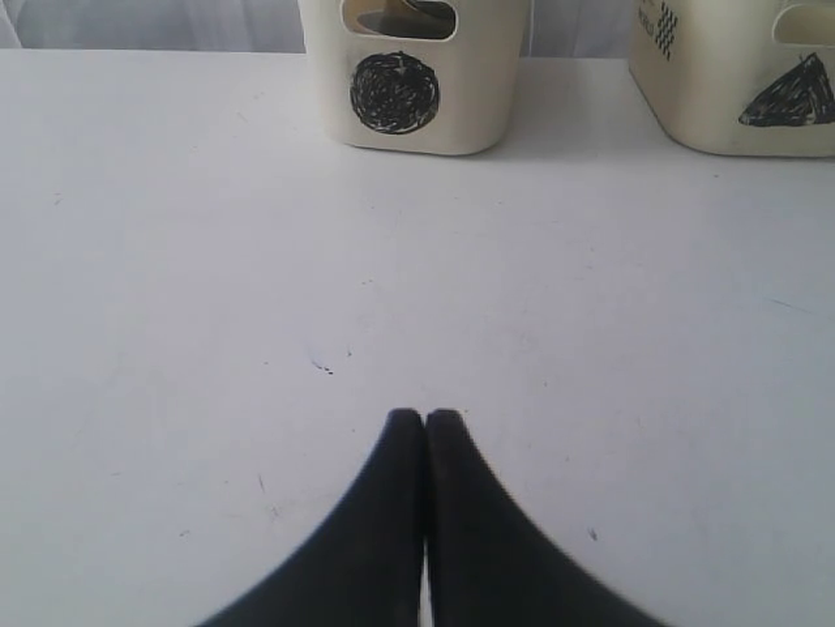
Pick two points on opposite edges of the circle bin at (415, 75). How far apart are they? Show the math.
Real size ~ 14.8 cm
Opposite edges: (315, 77), (514, 77)
Apparent size = 514 - 315 = 199 px
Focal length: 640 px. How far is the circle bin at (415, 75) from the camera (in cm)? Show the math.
Depth = focal length * real size / apparent size = 640 * 14.8 / 199 = 47.6 cm
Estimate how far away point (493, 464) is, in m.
0.284
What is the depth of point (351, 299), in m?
0.371
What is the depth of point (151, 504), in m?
0.265
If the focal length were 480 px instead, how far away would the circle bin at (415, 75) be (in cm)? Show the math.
Depth = focal length * real size / apparent size = 480 * 14.8 / 199 = 35.7 cm
